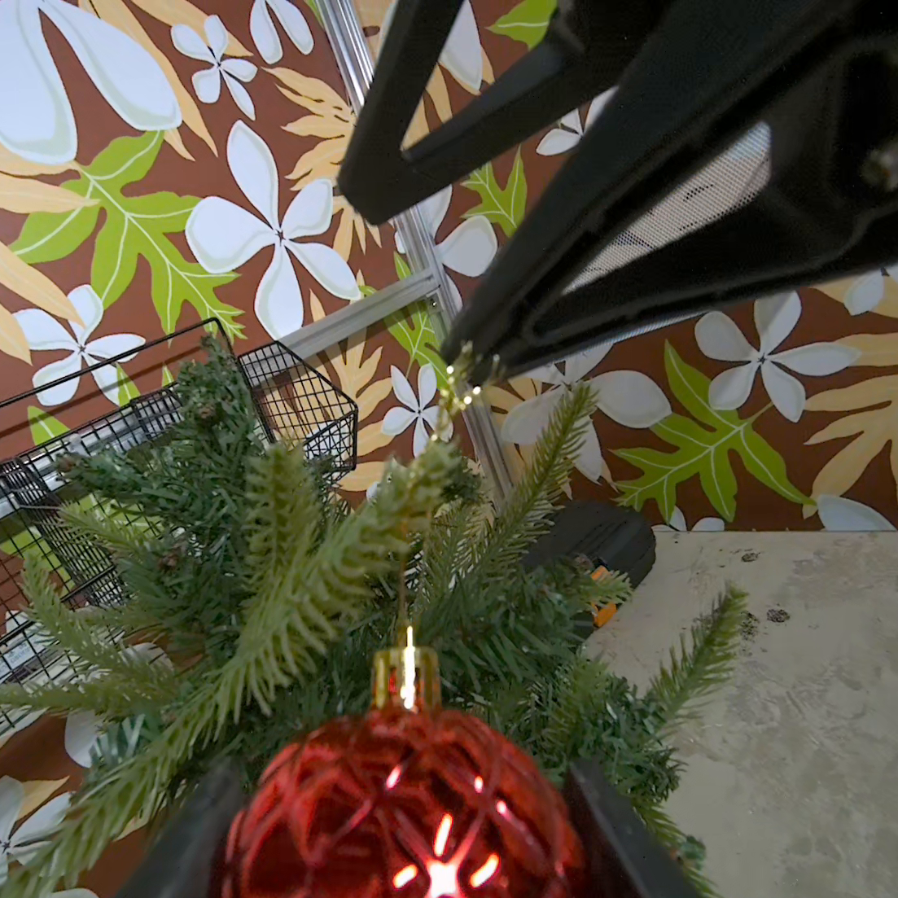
Query: How far do the arm's fingertips sit from the red lattice bauble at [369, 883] in cm? A rough figure will do. Reply in plain English.
Result: The red lattice bauble lies roughly 3 cm from the fingertips.
